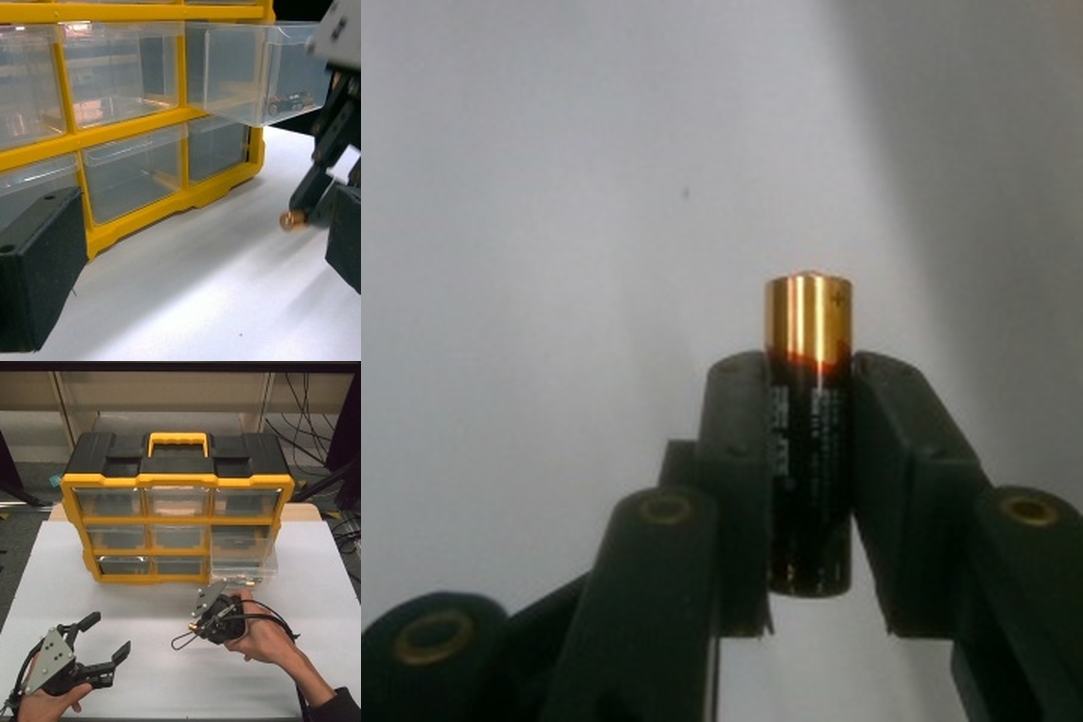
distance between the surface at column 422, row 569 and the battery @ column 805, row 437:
11.2 centimetres
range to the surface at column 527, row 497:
16.3 centimetres
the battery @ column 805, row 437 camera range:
9.3 centimetres
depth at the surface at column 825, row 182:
18.6 centimetres
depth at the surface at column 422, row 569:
15.8 centimetres
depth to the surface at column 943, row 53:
19.8 centimetres
